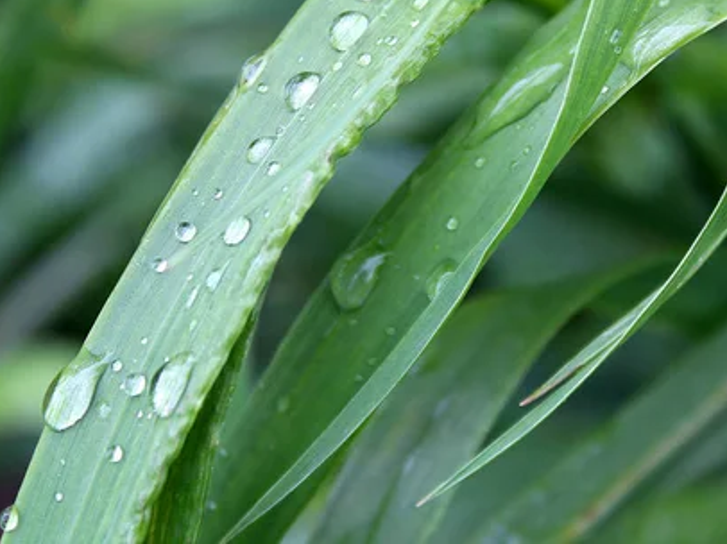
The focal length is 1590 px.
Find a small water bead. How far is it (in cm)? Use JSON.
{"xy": [72, 391], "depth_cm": 12.3}
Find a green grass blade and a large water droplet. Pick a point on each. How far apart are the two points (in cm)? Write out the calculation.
Green grass blade: at (484, 199), depth ≈ 13.3 cm
Large water droplet: at (516, 101), depth ≈ 13.8 cm
Difference across the image ≈ 0.9 cm
Depth difference = 13.8 − 13.3 = 0.5 cm
Distance = √(difference across the image² + depth difference²) = √(0.9² + 0.5²) = 1.0 cm
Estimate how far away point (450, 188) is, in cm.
13.6
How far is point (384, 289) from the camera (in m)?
0.135
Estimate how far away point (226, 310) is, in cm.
12.1
